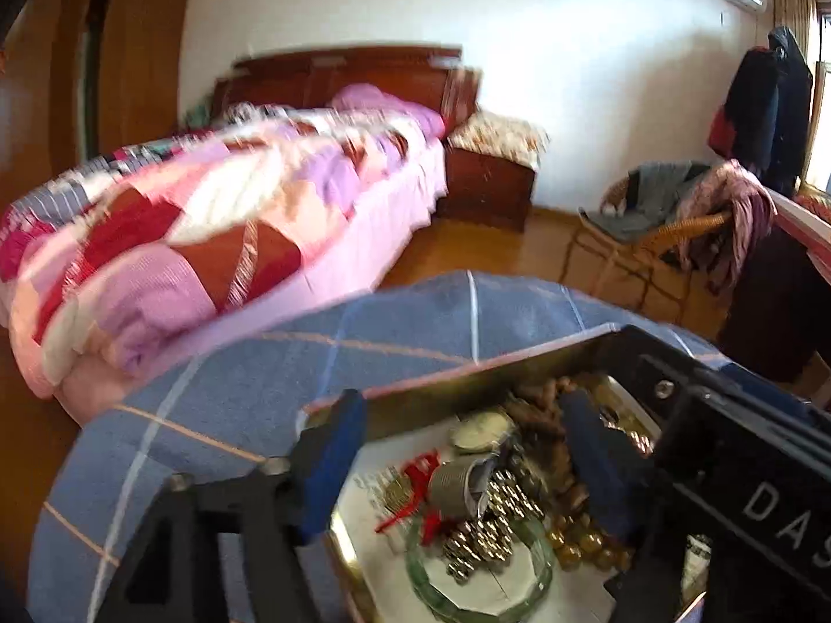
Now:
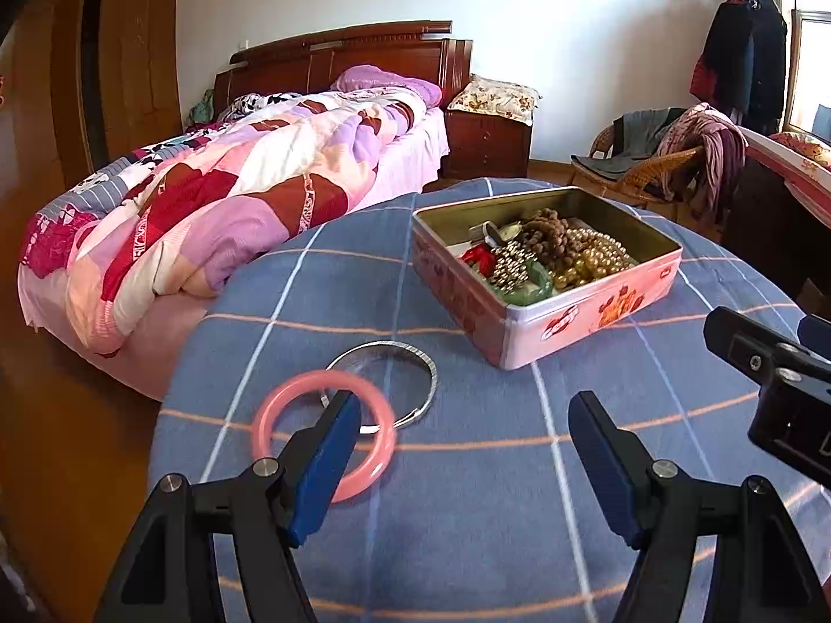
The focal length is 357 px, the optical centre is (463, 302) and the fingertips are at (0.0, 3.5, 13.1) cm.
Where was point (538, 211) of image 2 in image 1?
[539, 386]
